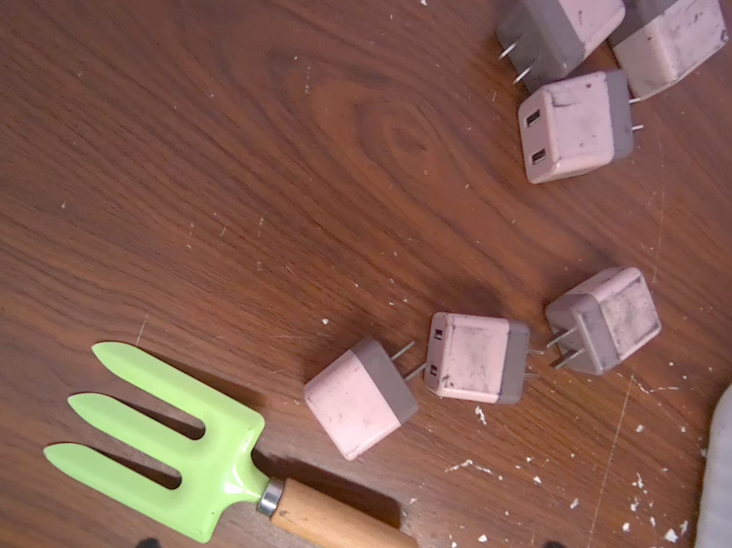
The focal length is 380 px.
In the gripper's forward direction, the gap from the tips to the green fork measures 7 cm.
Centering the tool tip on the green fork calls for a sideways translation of 6 cm left.
